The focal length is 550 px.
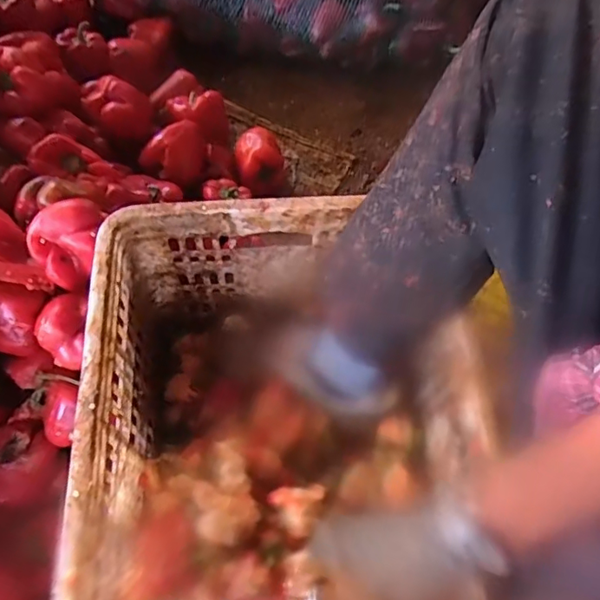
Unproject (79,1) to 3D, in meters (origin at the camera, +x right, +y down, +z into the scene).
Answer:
(-0.370, -0.502, 0.919)

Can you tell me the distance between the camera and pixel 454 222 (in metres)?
0.433

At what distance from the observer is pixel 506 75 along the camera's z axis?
0.350m

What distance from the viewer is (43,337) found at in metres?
0.541

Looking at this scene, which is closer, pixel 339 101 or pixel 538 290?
pixel 538 290

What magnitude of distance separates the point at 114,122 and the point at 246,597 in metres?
0.644

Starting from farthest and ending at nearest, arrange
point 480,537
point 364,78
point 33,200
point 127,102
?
point 364,78 → point 127,102 → point 33,200 → point 480,537

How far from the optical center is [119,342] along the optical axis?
0.530 meters

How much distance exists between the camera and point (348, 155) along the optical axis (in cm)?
86.4

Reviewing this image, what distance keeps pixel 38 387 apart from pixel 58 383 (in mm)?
34

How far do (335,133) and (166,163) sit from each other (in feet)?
0.921

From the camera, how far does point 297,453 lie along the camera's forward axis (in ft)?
1.993

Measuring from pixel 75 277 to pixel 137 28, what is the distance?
53.9cm

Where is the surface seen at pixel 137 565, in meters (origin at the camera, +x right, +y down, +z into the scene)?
(-0.146, 0.239, 0.492)

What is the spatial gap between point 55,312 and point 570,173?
460 millimetres

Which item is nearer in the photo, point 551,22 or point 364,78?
point 551,22

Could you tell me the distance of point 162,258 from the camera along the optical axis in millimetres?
606

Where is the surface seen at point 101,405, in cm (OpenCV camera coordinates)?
(-16.7, 8.8, 45.9)

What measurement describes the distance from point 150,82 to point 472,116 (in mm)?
662

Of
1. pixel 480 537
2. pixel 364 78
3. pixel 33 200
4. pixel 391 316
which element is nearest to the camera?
pixel 480 537

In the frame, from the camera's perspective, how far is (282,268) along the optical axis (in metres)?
0.632

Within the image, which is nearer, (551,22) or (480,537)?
(480,537)

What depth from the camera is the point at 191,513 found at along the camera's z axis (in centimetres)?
50.3
